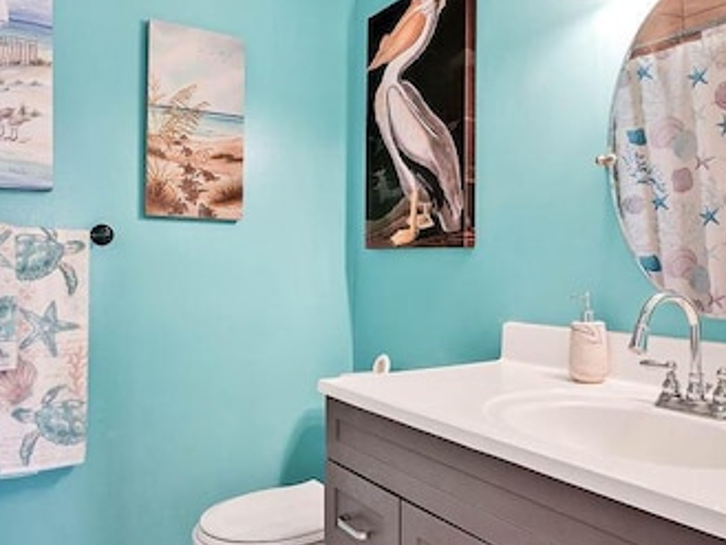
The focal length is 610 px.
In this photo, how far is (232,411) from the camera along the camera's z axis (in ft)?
6.88

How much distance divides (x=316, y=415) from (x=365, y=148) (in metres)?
0.98

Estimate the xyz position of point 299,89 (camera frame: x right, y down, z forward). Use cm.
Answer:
(-21, -65, 220)

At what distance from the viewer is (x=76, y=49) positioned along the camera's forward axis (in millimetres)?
1870

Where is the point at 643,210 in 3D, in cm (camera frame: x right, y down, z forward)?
(60, -13, 123)

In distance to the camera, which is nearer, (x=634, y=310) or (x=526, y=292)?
(x=634, y=310)

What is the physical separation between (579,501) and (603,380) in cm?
57

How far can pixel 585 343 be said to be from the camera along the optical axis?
1.25m

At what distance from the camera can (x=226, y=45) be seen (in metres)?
2.05

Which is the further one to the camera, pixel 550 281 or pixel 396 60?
pixel 396 60

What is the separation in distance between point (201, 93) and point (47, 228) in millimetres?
613

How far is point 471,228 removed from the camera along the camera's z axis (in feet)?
5.59

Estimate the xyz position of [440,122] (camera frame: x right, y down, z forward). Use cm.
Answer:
(24, -45, 180)

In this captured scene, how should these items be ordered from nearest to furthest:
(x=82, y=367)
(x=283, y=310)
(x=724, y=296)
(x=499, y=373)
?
(x=724, y=296) < (x=499, y=373) < (x=82, y=367) < (x=283, y=310)

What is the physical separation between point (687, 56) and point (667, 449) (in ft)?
2.48

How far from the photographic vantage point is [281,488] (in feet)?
6.45

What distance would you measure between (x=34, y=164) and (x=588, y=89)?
149cm

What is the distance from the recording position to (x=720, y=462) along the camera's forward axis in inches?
36.0

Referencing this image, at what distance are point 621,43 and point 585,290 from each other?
0.56 meters

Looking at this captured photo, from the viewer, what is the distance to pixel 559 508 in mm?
772

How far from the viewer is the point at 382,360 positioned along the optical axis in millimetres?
1866

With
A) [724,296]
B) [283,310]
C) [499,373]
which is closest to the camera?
[724,296]

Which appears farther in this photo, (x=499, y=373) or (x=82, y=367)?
(x=82, y=367)
